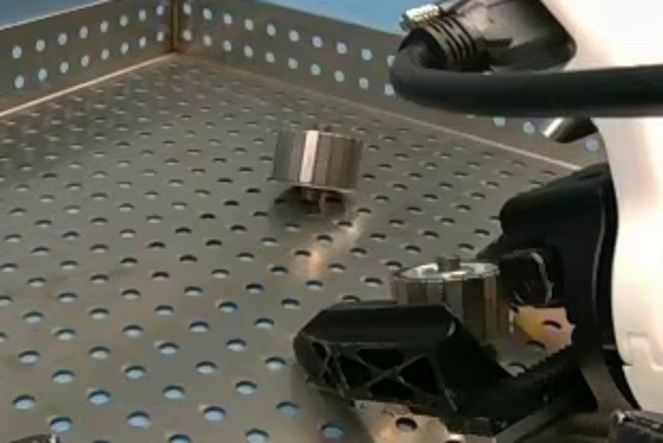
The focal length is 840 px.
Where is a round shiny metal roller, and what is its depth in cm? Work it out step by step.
Position in the image: (458, 283)
Opposite edges: (412, 268), (509, 313)
Size in pixels = sqrt((509 - 412)**2 + (313 - 268)**2) = 107 px
True size ~ 3.1 cm
Distance = focal length * true size / size in pixels = 840 * 3.1 / 107 = 24.3 cm
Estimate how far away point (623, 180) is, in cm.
16.1
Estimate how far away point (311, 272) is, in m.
0.310
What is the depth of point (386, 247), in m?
0.328
